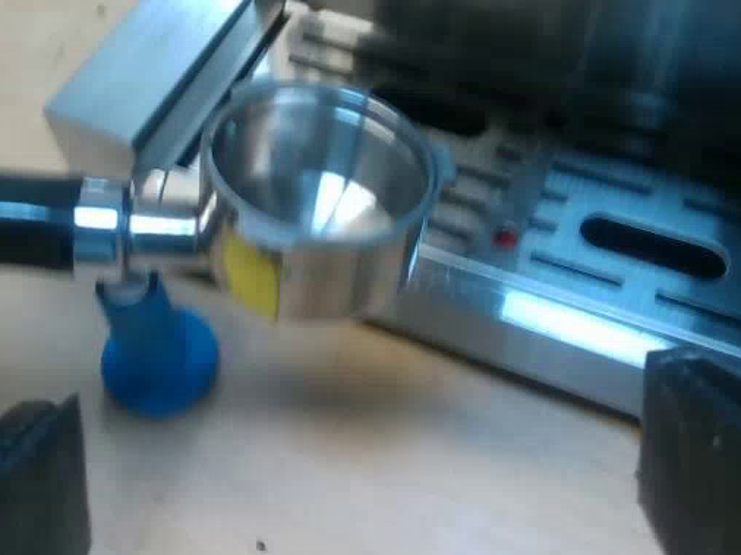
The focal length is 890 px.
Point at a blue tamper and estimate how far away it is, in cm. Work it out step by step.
Pixel: (161, 353)
Opposite edges: (104, 348), (215, 342)
Size in the image = √((215 − 104)² + (348 − 342)²) = 111 px
Actual size ≈ 4.8 cm
Distance = focal length × actual size / size in the image = 890 × 4.8 / 111 = 38.5 cm
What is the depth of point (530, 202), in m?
0.372
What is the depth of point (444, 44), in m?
0.424
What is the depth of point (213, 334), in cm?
39.5
